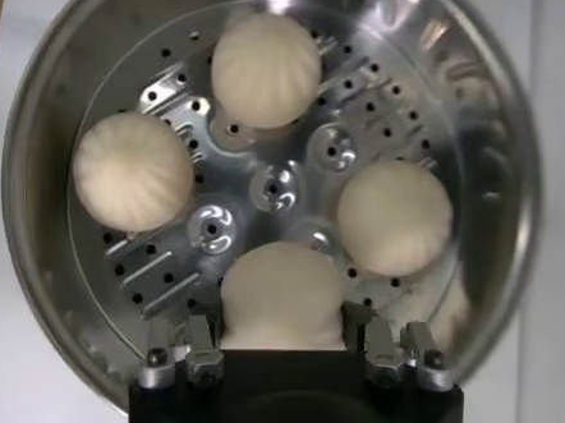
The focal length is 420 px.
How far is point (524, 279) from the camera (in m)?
0.231
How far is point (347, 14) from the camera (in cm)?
30.4
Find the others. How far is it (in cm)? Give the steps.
Position in the image: (132, 173)
Opposite edges: (73, 173), (193, 173)
Apparent size = 193 - 73 = 120 px
Actual size ≈ 7.3 cm
Distance = focal length · actual size / apparent size = 420 · 7.3 / 120 = 25.6 cm
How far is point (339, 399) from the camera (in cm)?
13.8
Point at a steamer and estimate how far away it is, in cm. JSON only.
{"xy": [41, 192], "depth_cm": 24.7}
